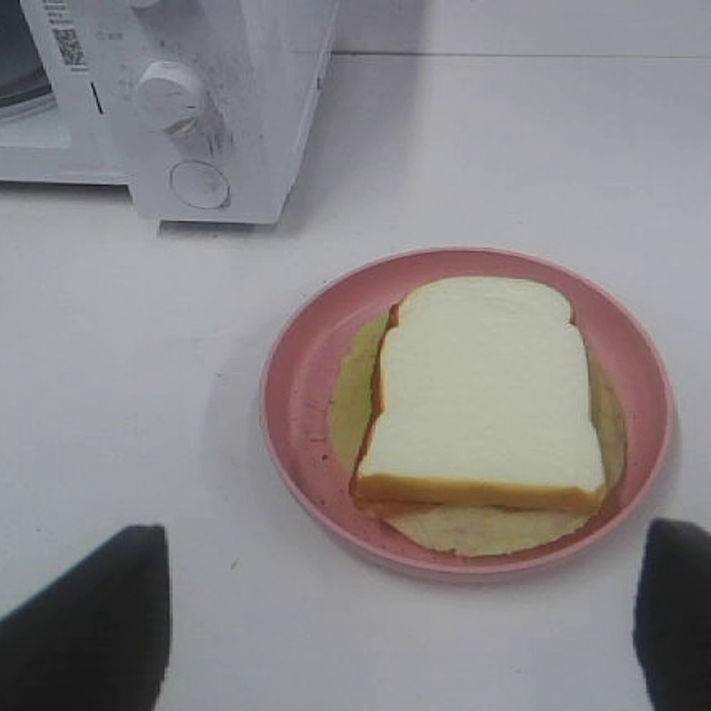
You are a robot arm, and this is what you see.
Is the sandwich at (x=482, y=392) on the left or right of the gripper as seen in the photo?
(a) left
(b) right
(b)

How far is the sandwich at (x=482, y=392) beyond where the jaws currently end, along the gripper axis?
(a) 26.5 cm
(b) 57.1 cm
(a)

